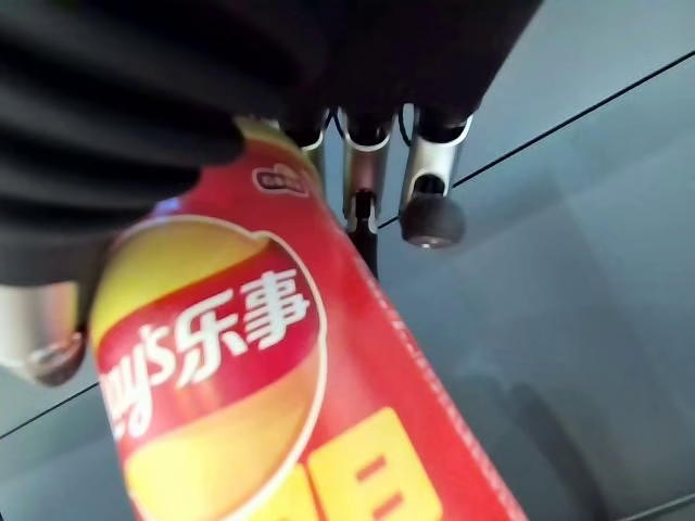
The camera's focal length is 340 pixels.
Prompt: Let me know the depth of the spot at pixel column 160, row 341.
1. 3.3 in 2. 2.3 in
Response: 2

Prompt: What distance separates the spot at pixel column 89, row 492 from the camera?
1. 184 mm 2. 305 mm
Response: 2

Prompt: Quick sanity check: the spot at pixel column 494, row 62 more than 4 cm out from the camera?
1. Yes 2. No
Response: 1

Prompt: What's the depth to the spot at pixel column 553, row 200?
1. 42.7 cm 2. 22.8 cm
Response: 2

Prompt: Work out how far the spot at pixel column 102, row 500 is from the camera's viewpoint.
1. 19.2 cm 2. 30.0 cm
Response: 2

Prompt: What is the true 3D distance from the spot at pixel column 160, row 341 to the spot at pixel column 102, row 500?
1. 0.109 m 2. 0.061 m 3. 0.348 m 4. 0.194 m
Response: 3

